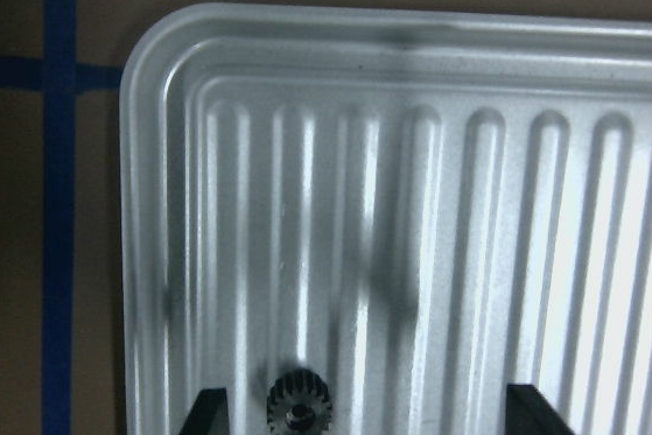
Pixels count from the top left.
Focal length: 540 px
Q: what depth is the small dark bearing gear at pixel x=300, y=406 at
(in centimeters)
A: 18.0 cm
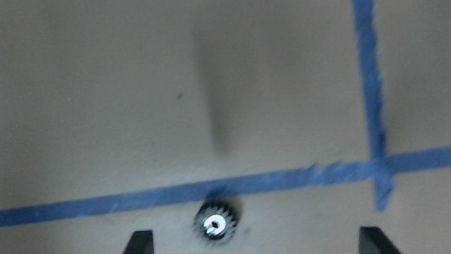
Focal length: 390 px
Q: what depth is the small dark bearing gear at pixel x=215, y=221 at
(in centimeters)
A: 20.9 cm
